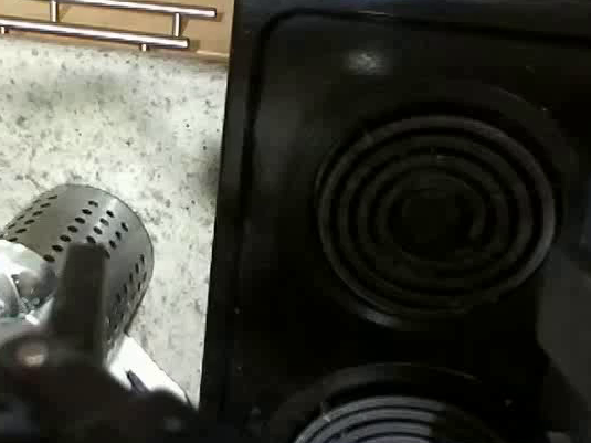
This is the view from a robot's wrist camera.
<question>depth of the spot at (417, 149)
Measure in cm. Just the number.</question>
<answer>53.7</answer>
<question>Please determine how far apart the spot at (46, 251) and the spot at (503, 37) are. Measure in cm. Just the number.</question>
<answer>31.8</answer>
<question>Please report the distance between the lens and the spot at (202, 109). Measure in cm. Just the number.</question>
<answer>59.5</answer>
